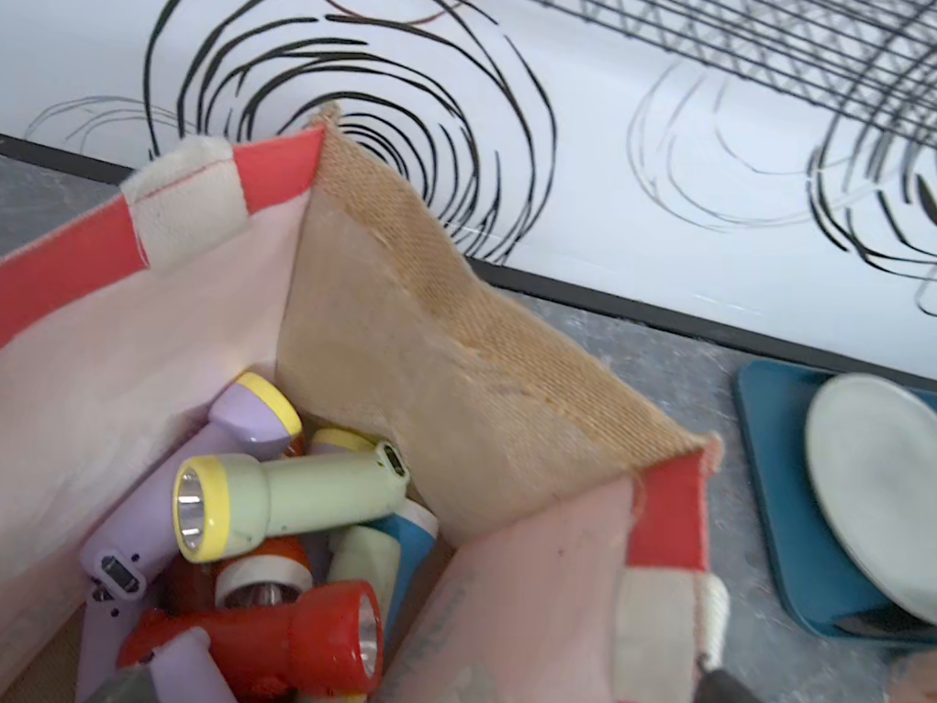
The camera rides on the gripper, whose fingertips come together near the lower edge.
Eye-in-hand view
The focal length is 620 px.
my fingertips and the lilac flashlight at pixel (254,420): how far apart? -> Around 0.251 m.
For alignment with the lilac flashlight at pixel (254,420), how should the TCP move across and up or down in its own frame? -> 0.090 m to the left / 0.096 m down.
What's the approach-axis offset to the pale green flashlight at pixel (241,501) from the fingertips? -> Around 0.158 m.
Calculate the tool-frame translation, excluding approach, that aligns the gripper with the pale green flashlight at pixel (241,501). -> 0.082 m to the left / 0.100 m down.
